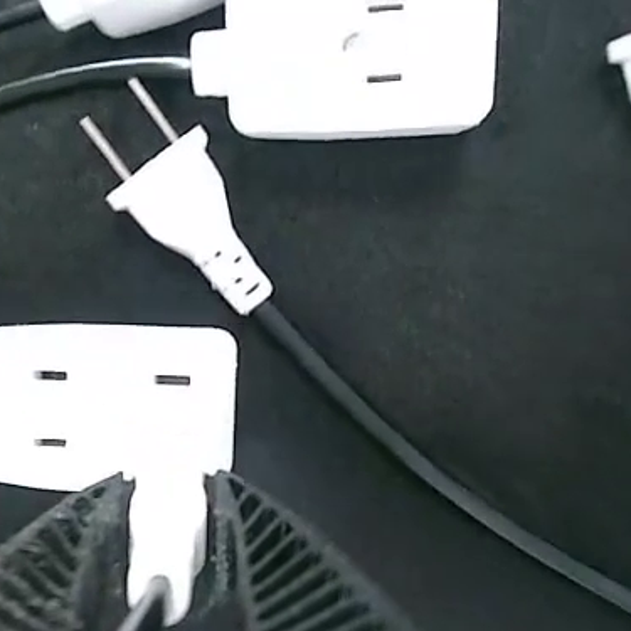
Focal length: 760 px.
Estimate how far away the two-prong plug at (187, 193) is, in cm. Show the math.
Real size ~ 2.0 cm
Opposite edges: (152, 237), (213, 163)
Size in the image = sqrt((213 - 152)**2 + (237 - 163)**2) = 96 px
Distance = focal length * real size / size in the image = 760 * 2.0 / 96 = 15.8 cm
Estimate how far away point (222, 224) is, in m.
0.166
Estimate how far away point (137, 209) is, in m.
0.163
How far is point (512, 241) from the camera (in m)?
0.172
